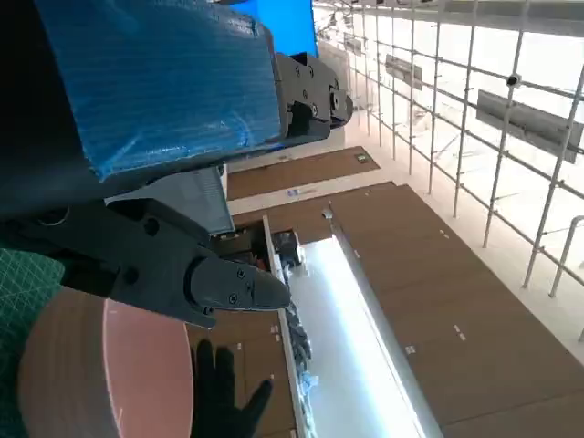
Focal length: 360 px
what is distance of the point at 552,292 to the camera -> 8.8 feet
Is the point at 447,176 nearer the camera than the point at 425,421, or is it the reverse? -> The point at 425,421
Camera-to-point at 393,203 range? -> 12.1 feet
Going by depth from the camera, is the point at 538,328 the nearer one relative to the point at 309,233? -> Yep
distance camera the point at 545,81 -> 8.6 feet
How far are the point at 309,233 and the point at 425,421 from each other? -> 6.5 feet
Between the point at 545,81 and the point at 552,292, what's the distance? -> 5.1 feet
